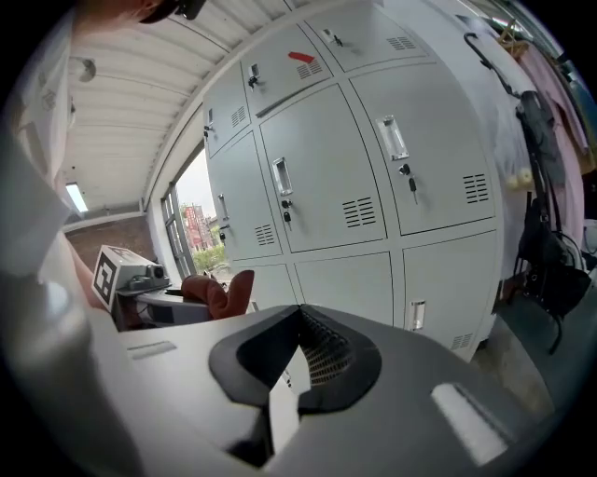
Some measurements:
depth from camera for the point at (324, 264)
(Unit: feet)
1.2
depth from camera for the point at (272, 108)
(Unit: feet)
1.1
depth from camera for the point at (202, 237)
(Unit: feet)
7.0
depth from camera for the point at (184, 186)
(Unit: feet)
7.3
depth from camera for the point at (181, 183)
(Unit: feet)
7.4
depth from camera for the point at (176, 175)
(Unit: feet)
7.3
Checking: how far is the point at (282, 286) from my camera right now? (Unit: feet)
1.5
